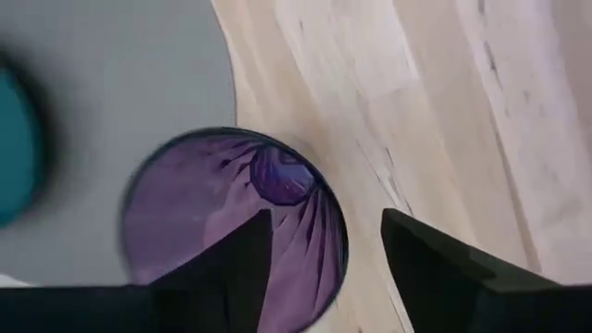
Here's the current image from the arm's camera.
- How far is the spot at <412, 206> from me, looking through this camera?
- 26.8 cm
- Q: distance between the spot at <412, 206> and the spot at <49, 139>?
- 35.0 cm
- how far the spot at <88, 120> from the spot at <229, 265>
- 29.2 cm
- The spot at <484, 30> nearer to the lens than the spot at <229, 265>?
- no
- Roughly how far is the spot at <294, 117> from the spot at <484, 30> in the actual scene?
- 16.7 cm
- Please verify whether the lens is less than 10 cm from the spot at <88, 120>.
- no
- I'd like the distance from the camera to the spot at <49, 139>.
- 29.0 cm
